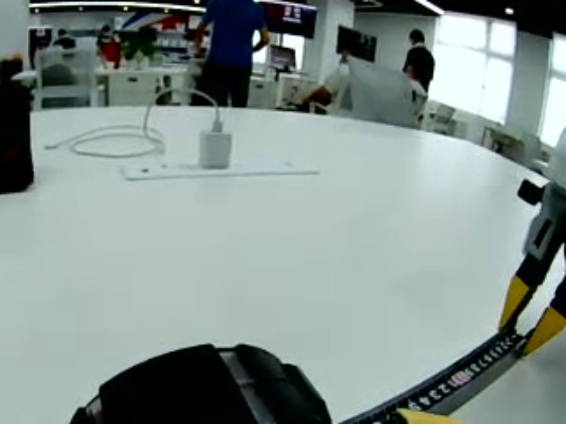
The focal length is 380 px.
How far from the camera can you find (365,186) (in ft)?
1.90

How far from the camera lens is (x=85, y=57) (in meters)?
2.55

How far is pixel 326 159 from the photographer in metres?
0.68

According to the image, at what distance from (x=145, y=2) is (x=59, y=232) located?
20.683ft

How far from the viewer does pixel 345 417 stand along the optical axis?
18.1cm

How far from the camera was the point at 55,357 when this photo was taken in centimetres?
17.1

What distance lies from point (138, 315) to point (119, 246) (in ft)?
0.30

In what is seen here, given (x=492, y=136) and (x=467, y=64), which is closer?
(x=492, y=136)

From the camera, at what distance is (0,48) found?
368.2cm

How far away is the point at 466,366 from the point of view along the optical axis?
22.4cm

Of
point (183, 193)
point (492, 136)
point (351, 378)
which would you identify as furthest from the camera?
point (492, 136)

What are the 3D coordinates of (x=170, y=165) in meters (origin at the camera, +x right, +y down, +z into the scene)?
(-0.156, -0.067, 0.510)

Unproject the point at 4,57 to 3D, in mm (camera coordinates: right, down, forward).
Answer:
(-3593, -2230, 3750)

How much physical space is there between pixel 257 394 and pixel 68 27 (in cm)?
660.5

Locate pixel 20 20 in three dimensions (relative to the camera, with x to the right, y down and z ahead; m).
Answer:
(-3.383, -2.775, 3.744)

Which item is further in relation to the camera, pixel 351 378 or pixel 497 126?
pixel 497 126

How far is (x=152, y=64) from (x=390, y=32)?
4.73 metres

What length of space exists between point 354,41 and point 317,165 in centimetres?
386.8

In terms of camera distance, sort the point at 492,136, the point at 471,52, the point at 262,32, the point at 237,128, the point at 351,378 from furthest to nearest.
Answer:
the point at 471,52 → the point at 492,136 → the point at 262,32 → the point at 237,128 → the point at 351,378

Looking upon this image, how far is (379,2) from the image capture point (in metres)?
5.64

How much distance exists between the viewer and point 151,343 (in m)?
0.20

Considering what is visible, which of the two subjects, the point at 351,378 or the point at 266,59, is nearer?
the point at 351,378

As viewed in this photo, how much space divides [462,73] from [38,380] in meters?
6.45
